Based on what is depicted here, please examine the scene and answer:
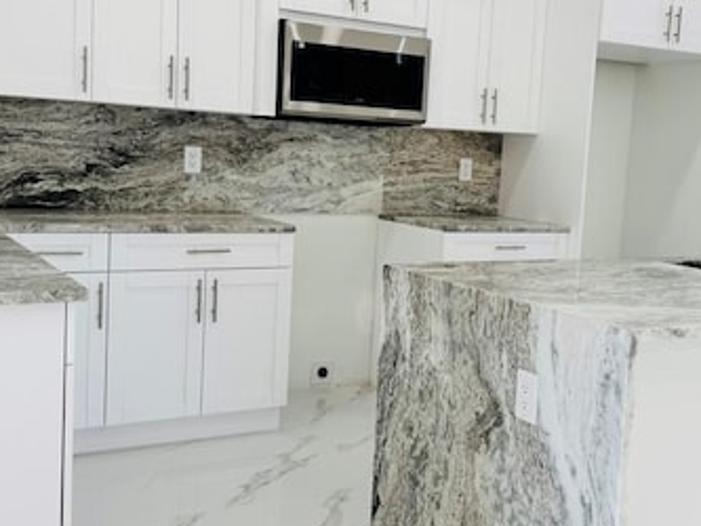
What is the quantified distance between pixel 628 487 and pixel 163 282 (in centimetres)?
207

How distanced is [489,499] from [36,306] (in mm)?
1171

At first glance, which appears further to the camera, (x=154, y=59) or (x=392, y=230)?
(x=392, y=230)

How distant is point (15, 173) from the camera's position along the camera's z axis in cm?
405

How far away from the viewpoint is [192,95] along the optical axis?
3.98 meters

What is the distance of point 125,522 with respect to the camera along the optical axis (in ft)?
10.2

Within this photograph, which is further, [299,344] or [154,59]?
[299,344]

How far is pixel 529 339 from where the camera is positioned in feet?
7.49

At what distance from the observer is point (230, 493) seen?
3368mm

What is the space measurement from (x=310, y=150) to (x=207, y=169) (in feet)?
1.70

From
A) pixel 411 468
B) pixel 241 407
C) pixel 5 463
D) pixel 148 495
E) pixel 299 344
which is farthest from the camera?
pixel 299 344

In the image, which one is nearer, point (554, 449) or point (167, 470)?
point (554, 449)

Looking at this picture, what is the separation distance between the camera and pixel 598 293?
7.92ft

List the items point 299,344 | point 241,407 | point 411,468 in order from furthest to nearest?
point 299,344
point 241,407
point 411,468

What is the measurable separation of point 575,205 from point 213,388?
194 centimetres

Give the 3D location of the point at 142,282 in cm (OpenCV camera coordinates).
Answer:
(-77, 7, 370)

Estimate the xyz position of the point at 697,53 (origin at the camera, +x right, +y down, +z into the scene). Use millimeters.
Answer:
(1713, -1033, 4704)

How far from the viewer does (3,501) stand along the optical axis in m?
2.18

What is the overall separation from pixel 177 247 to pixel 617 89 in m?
2.77

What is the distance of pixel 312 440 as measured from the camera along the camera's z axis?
3.97m

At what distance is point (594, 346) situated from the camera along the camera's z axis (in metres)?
2.10

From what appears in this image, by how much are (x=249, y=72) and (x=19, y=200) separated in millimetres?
1071

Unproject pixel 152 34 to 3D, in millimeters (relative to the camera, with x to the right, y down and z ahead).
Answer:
(-774, -898, 3874)
